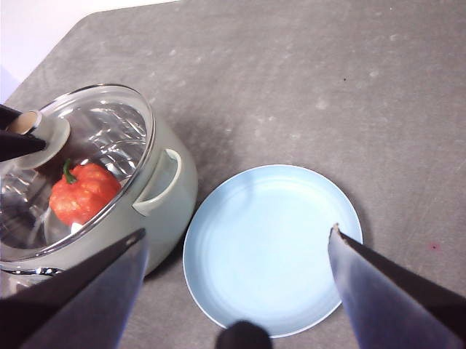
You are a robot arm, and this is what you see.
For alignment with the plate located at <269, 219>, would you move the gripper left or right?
right
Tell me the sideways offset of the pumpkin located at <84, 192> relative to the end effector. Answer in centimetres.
left 17.7 centimetres
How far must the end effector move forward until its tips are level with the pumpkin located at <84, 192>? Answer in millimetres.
229 millimetres
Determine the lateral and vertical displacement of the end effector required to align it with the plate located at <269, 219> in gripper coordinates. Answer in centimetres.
right 3.8 centimetres, down 12.3 centimetres
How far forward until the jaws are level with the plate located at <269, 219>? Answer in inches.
9.3 inches
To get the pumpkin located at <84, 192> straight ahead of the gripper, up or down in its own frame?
down
